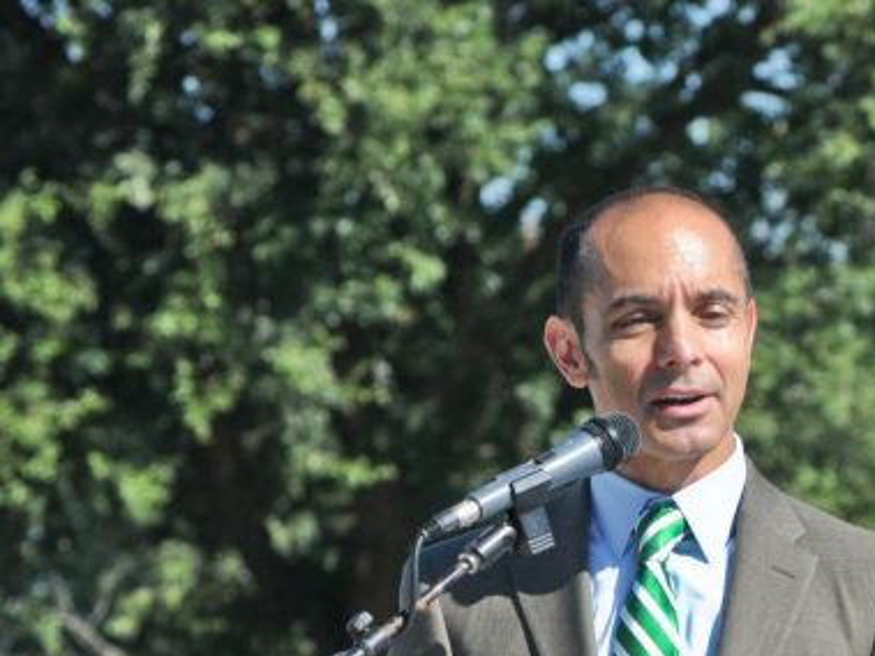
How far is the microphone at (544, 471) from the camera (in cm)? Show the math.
Edges: (426, 543), (630, 419)
Physical size across the line of sight ≈ 29.0 cm
Size in pixels = √((630 - 426)² + (543 - 419)²) = 239 px
Focal length ≈ 5840 px
Depth = focal length · physical size / size in pixels = 5840 · 29.0 / 239 = 708.6 cm
